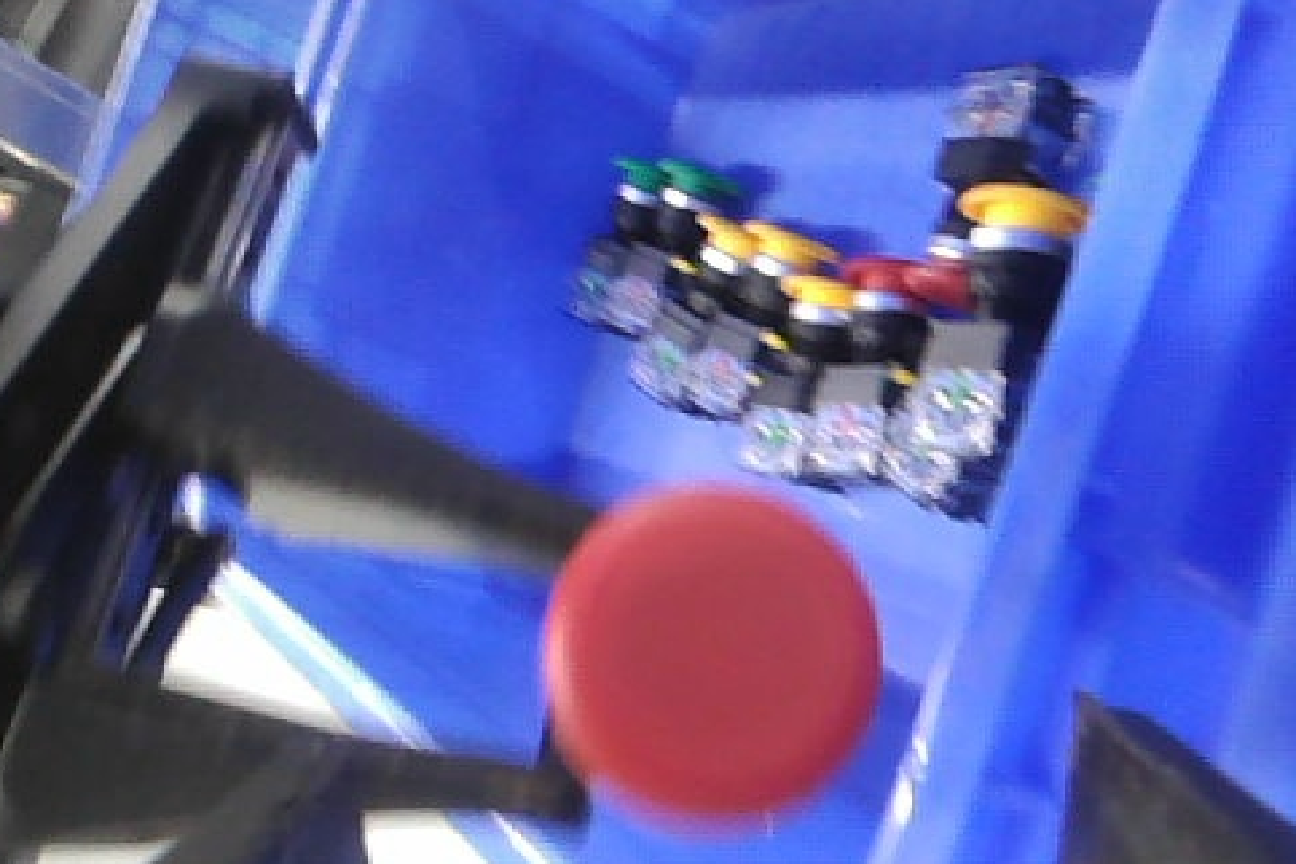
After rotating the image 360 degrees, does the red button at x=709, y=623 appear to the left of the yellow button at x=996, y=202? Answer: Yes
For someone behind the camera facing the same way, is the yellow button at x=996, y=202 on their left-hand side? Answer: No
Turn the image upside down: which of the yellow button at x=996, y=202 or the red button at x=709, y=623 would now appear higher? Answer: The red button
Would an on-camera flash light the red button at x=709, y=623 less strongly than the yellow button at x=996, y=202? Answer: No
